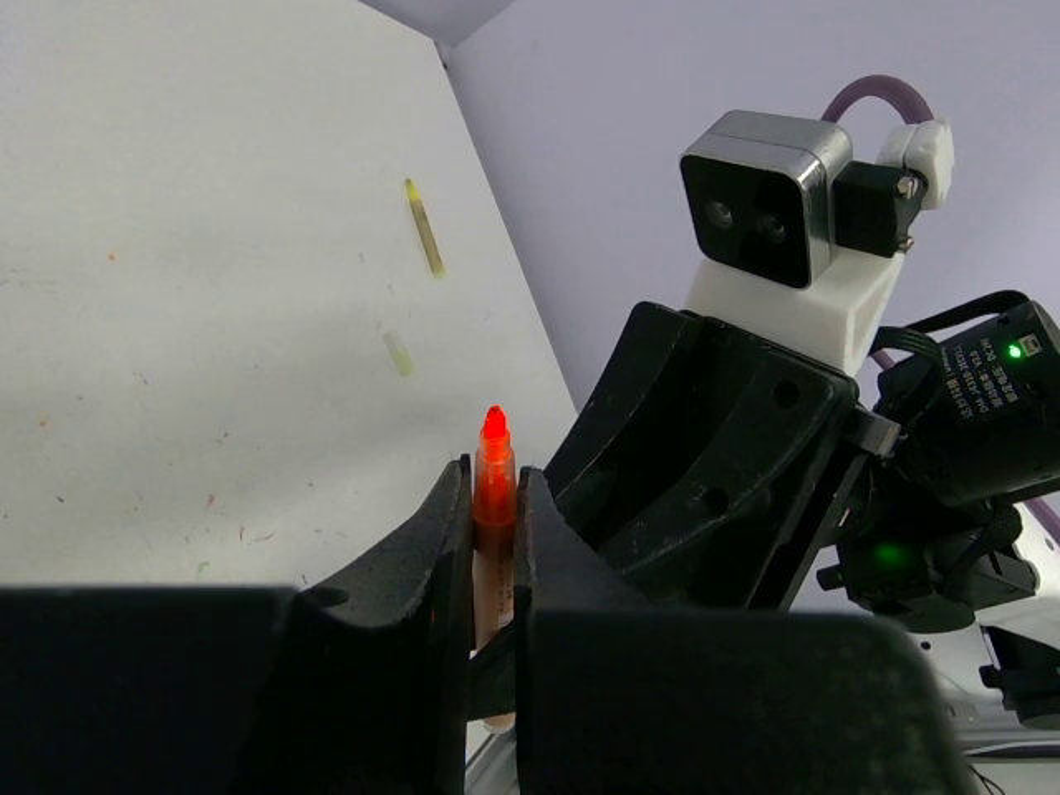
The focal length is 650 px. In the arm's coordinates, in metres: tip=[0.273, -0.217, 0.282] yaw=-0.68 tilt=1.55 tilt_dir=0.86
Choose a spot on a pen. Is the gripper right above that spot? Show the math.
Pen: at (494, 459)
Spot straight below the gripper: (4, 659)
Gap right in the image ≈ -0.016 m, ignoring height (the point only appears right of the landing spot because of the viewpoint)
Gap up in the image ≈ -0.008 m, ignoring height (the point only appears above the landing spot because of the viewpoint)
Image right, in the arm's axes = (cos(yaw), sin(yaw)) = (cos(-0.68), sin(-0.68)) = (0.778, -0.629)
Image up, in the arm's axes = (-sin(yaw), cos(yaw)) = (0.629, 0.778)
Move = gap right * image right + gap up * image up = -0.016 * (0.778, -0.629) + (-0.008) * (0.629, 0.778) = (-0.017, 0.004) m
Goal = tip + move = (0.273, -0.217) + (-0.017, 0.004) = (0.256, -0.213) m
Distance to move = sqrt((-0.017)^2 + 0.004^2) = 0.017 m
Lined up (within 0.02 m)? 0.017 < 0.02, so yes
